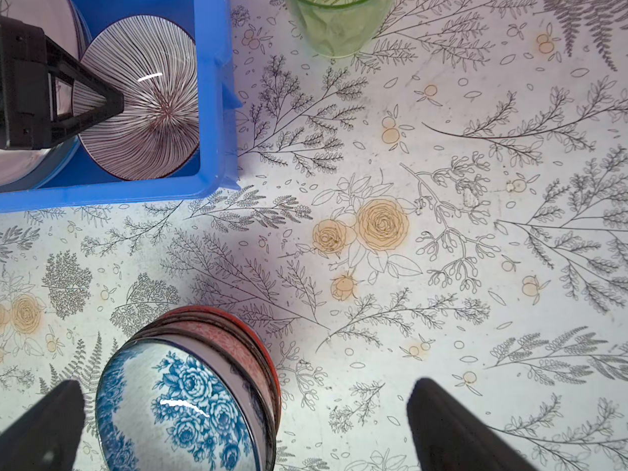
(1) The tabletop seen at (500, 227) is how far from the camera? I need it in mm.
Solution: 280 mm
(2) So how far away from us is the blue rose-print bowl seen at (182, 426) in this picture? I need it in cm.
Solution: 24.0 cm
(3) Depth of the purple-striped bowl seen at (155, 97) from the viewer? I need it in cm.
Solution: 25.6 cm
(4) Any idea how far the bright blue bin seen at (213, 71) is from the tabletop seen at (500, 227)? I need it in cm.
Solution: 22.9 cm
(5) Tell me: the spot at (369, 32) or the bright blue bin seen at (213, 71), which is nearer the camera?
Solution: the bright blue bin seen at (213, 71)
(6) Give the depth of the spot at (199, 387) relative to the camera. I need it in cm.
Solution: 23.9 cm
